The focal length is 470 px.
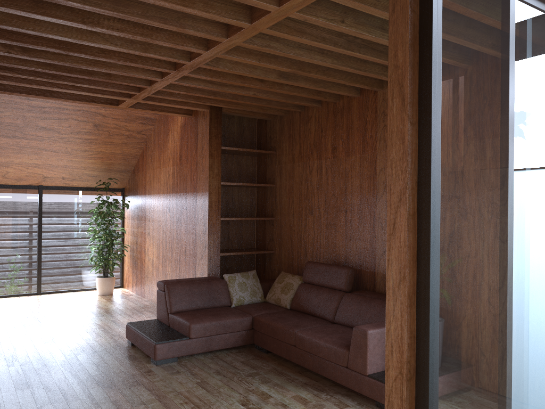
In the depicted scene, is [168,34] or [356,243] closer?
[168,34]

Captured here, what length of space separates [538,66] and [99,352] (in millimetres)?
3934

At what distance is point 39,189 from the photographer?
6.72 m

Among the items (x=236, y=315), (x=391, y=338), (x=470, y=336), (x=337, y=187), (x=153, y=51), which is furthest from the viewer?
(x=337, y=187)

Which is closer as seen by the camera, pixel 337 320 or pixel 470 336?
pixel 470 336

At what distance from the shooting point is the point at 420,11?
5.74ft

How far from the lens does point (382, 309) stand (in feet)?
11.8

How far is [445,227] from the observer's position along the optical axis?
1683 millimetres

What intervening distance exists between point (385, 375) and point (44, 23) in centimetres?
271

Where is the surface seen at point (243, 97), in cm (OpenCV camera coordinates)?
(-36, -106, 456)

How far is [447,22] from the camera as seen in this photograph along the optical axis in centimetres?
168

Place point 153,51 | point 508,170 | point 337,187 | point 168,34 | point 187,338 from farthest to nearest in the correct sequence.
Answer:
point 337,187 → point 187,338 → point 153,51 → point 168,34 → point 508,170

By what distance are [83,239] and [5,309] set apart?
1592 mm

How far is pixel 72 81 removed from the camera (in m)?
3.95

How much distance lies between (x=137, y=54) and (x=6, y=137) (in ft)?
11.4

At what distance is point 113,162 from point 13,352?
328 centimetres

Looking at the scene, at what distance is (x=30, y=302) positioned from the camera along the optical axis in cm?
620

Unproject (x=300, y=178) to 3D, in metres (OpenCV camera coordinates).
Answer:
(0.21, -0.31, 5.02)

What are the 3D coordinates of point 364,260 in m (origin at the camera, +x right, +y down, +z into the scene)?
(0.75, 0.48, 4.22)

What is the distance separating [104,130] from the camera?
6.11 m

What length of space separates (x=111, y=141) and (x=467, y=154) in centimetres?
560

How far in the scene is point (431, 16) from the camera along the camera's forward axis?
1.71 metres
